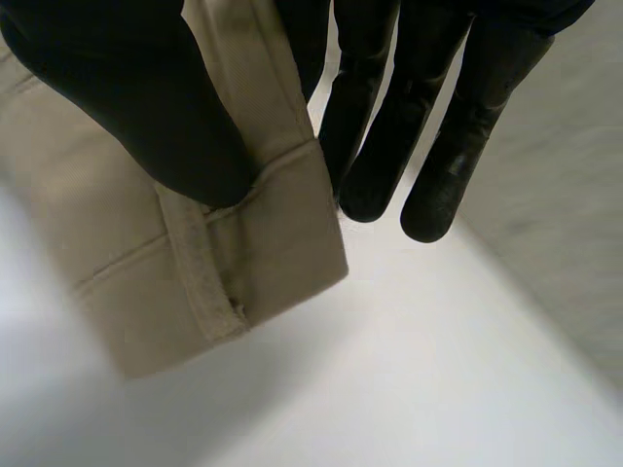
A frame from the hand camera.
The surface at (x=504, y=329) and the surface at (x=497, y=195): which one is nearer to the camera?

the surface at (x=504, y=329)

The surface at (x=480, y=227) and the surface at (x=614, y=237): which one is nearer to the camera?

the surface at (x=614, y=237)

How far is the surface at (x=616, y=262) from where the picture was taken (m)?

approximately 0.524 m

From the camera, how far is the surface at (x=592, y=194) (m)?

approximately 0.533 m

The surface at (x=531, y=136) is how far from the camera (m)?

approximately 0.571 m

Can you measure the surface at (x=497, y=195) to the surface at (x=480, y=227) (m)?

approximately 0.058 m

